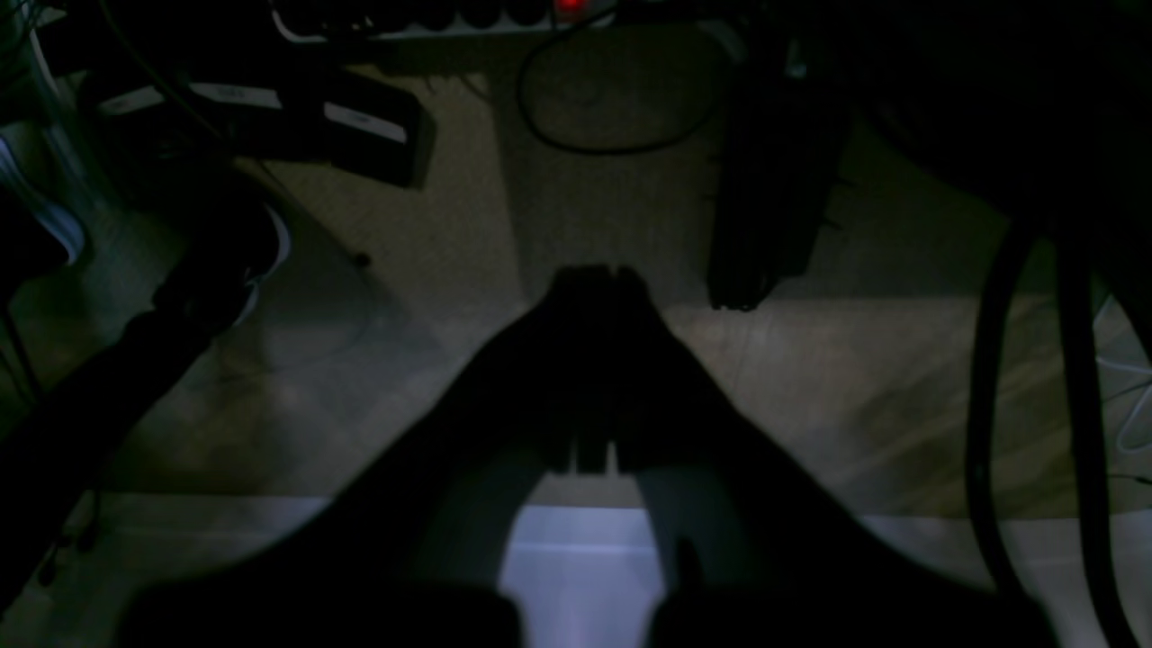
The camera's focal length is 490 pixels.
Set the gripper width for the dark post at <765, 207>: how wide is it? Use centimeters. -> It's about 12.2 centimeters across.
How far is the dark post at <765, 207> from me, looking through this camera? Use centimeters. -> 55.0 centimeters from the camera.
